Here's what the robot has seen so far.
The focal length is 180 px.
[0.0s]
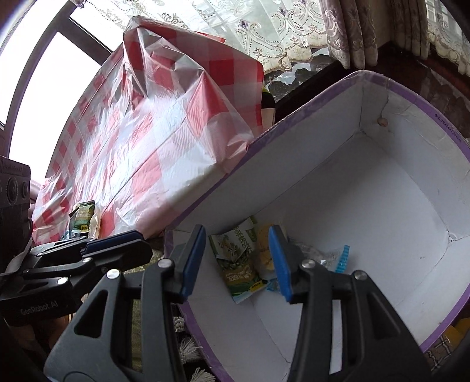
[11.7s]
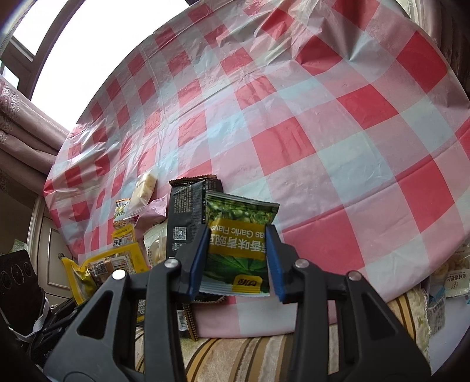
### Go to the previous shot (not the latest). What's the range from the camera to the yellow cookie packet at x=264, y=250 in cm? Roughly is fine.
22

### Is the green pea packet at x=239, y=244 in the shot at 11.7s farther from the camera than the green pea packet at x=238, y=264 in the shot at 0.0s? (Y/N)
N

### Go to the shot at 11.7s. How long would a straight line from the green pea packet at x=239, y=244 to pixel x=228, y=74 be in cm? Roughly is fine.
29

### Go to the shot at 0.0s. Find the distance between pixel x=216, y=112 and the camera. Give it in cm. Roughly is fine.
16

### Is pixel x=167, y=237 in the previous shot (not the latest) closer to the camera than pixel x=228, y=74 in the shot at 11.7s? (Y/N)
Y

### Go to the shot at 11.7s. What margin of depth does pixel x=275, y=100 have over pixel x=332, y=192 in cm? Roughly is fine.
7

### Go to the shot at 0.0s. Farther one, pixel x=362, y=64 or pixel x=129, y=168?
pixel x=362, y=64

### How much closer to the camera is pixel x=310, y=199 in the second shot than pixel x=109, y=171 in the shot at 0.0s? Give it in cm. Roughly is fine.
13

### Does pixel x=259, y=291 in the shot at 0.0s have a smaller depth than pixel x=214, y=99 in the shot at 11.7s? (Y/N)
Y

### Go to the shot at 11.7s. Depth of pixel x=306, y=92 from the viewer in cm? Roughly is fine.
19

